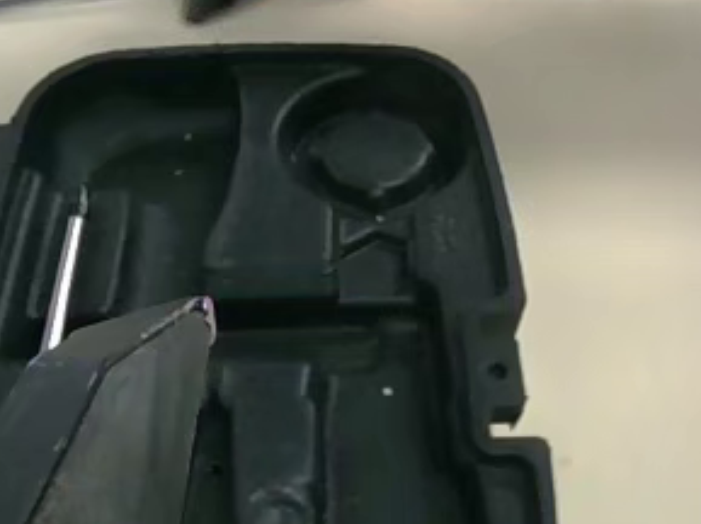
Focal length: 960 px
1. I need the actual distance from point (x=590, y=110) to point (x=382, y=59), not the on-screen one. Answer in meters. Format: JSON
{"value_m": 0.070}
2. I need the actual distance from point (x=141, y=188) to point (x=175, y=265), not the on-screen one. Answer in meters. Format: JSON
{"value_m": 0.033}
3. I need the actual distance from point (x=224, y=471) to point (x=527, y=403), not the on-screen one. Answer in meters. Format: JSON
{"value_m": 0.076}
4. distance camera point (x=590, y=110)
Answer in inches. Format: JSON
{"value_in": 12.1}
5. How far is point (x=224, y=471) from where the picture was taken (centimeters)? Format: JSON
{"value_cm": 22.5}
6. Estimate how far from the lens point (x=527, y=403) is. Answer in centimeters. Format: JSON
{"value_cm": 24.1}
